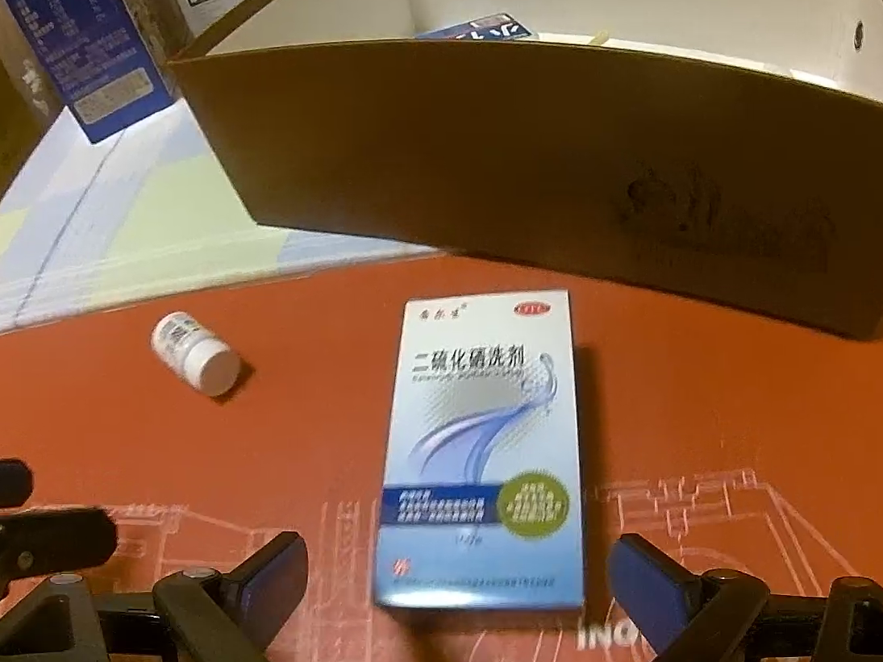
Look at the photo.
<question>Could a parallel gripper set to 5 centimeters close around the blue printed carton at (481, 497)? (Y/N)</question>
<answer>N</answer>
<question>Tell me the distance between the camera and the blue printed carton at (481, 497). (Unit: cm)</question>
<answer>approx. 18.7 centimeters</answer>
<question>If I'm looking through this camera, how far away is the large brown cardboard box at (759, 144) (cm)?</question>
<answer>approx. 17.7 centimeters</answer>
